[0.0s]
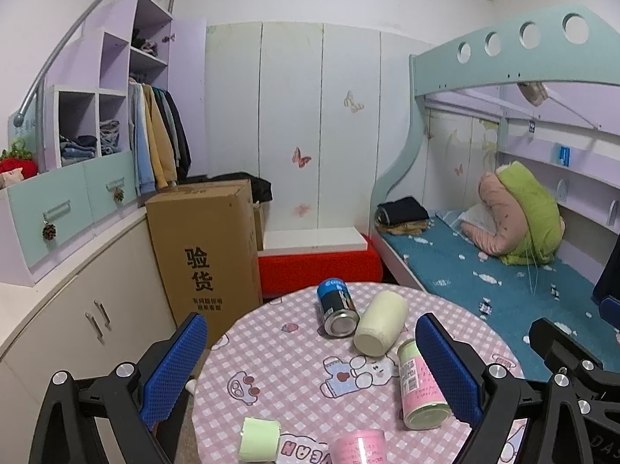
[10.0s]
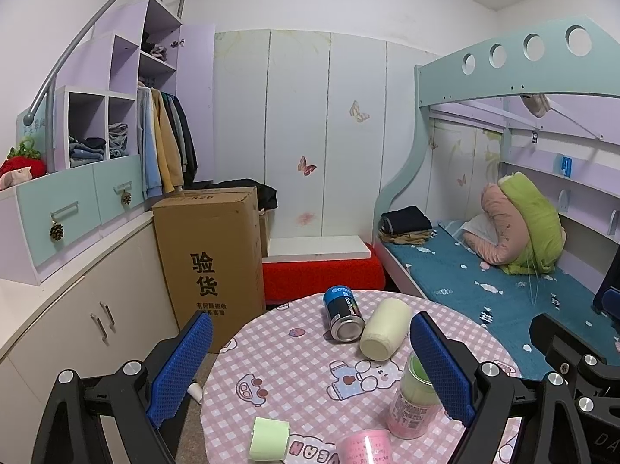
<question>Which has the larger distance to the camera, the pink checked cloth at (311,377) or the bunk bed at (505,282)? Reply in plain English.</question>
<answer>Between the pink checked cloth at (311,377) and the bunk bed at (505,282), the greater distance from the camera belongs to the bunk bed.</answer>
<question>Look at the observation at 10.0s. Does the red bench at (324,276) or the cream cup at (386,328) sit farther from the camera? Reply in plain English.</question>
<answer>Between the red bench at (324,276) and the cream cup at (386,328), the more distant from the lens is the red bench.</answer>
